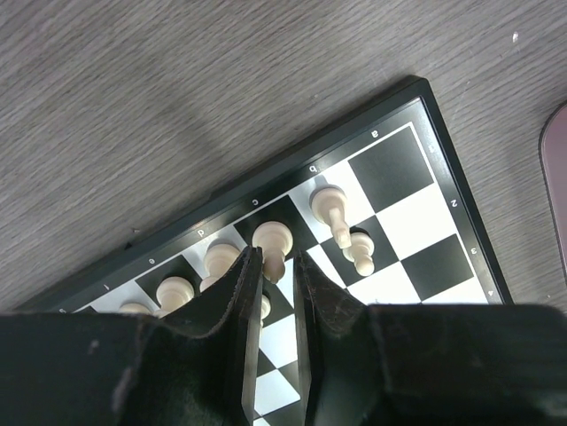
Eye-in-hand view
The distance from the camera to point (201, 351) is 4 cm.
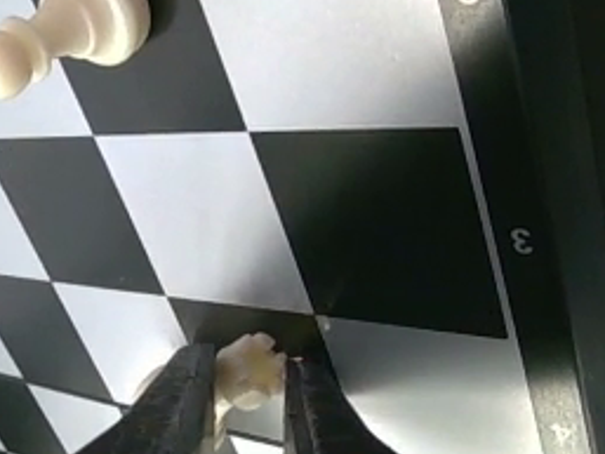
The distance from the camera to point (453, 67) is 10 cm.
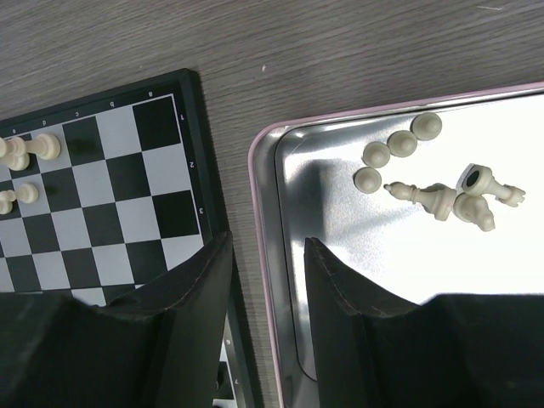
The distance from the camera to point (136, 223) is 24 cm.
